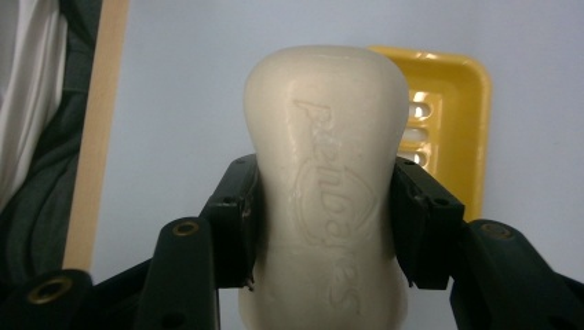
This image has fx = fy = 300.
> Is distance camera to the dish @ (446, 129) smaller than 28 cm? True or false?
True.
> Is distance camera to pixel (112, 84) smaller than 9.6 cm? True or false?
False.
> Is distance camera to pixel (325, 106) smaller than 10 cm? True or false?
True.
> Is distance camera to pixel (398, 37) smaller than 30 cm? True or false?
True.
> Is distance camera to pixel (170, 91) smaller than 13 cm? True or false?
False.
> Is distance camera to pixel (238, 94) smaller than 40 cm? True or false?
True.
